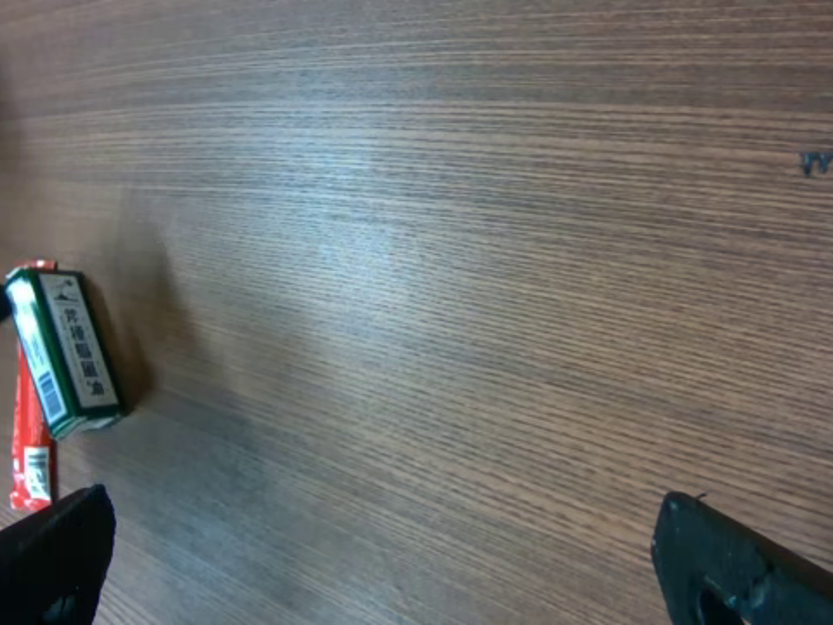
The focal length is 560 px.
the black-and-white barcode at (35,469) L-R distance from jaws = 21.4 centimeters left.
hand lateral shift for the small green-and-white box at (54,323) = 18.0 centimeters left.
